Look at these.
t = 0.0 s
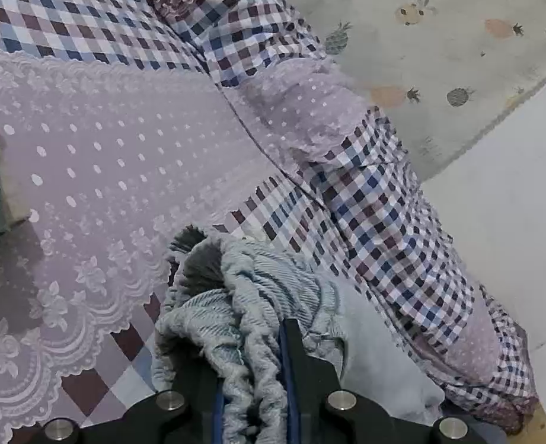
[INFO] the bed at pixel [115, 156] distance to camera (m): 0.303
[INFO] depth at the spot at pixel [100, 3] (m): 0.429
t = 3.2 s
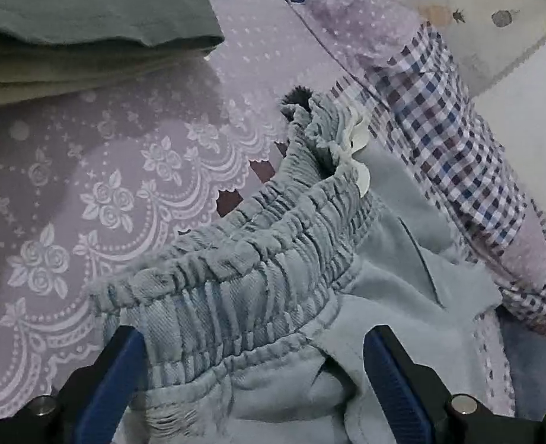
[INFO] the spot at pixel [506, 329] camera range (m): 1.073
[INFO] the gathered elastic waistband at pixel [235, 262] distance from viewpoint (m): 0.137
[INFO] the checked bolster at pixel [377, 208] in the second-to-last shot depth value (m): 0.818
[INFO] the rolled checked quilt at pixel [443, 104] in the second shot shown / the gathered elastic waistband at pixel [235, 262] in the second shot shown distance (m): 0.867
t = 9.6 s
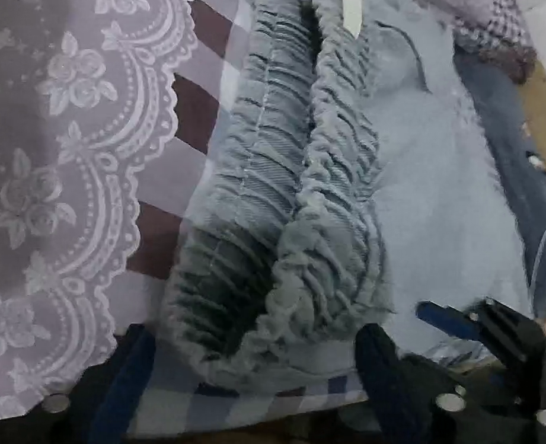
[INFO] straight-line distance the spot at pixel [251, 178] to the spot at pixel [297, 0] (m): 0.121
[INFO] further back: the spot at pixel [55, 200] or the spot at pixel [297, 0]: spot at pixel [297, 0]
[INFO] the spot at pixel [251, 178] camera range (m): 0.137
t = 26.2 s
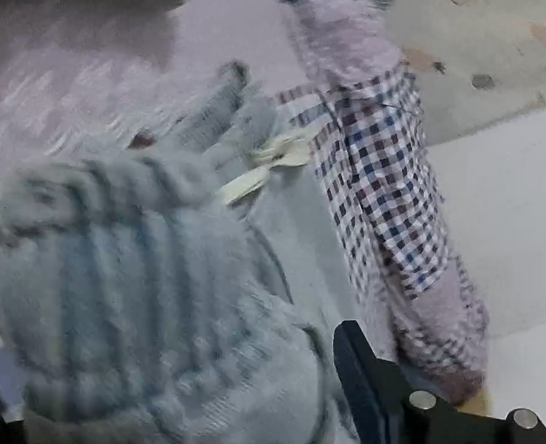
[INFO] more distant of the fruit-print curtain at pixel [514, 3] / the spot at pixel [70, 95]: fruit-print curtain at pixel [514, 3]
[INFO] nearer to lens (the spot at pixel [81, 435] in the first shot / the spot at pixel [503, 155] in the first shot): spot at pixel [81, 435] in the first shot
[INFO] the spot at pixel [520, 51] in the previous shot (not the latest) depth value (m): 1.029
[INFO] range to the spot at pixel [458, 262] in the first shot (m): 1.032
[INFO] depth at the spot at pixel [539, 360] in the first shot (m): 1.277
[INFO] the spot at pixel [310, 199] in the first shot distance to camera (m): 0.783
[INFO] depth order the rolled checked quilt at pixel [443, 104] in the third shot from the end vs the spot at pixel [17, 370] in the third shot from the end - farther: rolled checked quilt at pixel [443, 104] in the third shot from the end
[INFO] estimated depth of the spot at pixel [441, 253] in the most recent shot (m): 1.048
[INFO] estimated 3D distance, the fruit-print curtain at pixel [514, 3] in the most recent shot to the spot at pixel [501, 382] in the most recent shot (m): 1.594
